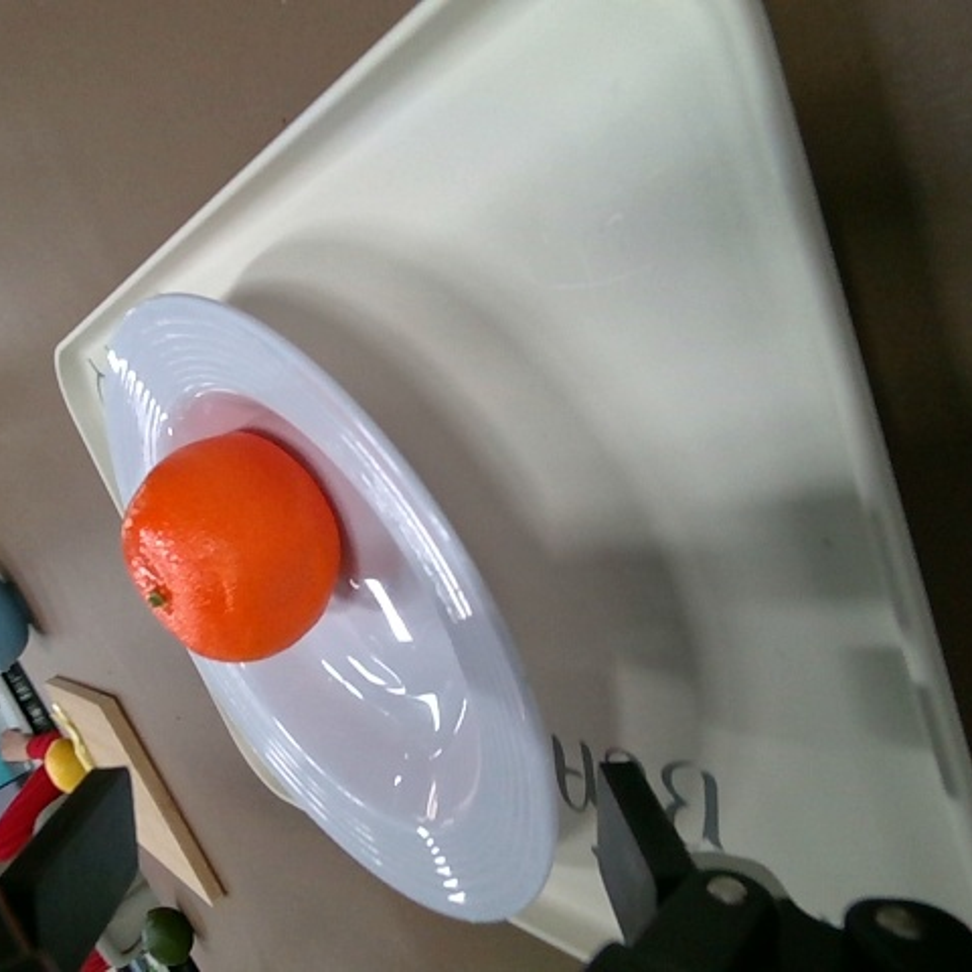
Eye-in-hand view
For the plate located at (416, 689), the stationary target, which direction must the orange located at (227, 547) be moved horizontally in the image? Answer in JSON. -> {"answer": "right"}
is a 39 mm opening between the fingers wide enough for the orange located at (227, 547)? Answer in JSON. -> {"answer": false}
